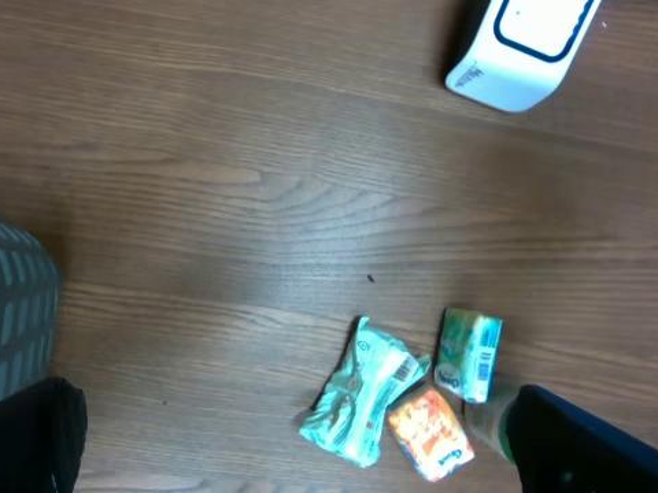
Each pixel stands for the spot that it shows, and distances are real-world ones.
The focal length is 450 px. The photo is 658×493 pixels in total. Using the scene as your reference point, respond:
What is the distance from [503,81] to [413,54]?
90mm

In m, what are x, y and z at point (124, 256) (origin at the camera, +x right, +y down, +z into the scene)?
(-0.182, 0.009, 0.381)

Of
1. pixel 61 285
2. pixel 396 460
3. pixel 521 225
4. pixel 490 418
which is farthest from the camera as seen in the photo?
pixel 521 225

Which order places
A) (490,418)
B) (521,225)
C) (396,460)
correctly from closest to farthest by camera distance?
(490,418) < (396,460) < (521,225)

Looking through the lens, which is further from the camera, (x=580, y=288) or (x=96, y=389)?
(x=580, y=288)

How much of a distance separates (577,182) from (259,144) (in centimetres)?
32.8

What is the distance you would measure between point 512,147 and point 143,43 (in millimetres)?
367

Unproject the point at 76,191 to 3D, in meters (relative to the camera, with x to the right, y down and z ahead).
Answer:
(-0.222, -0.049, 0.373)

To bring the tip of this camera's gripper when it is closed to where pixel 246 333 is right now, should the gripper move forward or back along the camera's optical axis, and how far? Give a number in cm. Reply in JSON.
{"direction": "forward", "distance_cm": 30.9}

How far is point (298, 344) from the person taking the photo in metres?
0.414

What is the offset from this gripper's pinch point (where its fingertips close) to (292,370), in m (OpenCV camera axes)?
(-0.026, 0.081, 0.318)

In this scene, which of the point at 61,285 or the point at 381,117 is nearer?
the point at 61,285

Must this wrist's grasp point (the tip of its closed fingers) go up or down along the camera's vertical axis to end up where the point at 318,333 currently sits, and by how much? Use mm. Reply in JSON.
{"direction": "down", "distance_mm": 48}

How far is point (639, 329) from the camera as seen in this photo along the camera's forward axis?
49.2cm

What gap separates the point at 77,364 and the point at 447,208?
0.372 m

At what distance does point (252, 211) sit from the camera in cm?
40.6

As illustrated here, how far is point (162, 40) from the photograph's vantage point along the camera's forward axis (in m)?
0.391

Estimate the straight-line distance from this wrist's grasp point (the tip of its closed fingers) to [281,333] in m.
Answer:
0.322

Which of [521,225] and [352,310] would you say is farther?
[521,225]

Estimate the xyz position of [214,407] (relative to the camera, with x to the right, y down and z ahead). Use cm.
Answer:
(-10.5, 14.7, 39.7)

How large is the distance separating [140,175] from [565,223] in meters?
0.421

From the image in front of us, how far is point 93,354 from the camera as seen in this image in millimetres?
375

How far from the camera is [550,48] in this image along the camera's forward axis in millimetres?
396

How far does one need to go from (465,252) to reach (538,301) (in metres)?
0.093

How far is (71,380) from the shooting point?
0.371 meters

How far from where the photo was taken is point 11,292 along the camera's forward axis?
24.0cm

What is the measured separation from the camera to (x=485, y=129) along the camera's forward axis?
17.98 inches
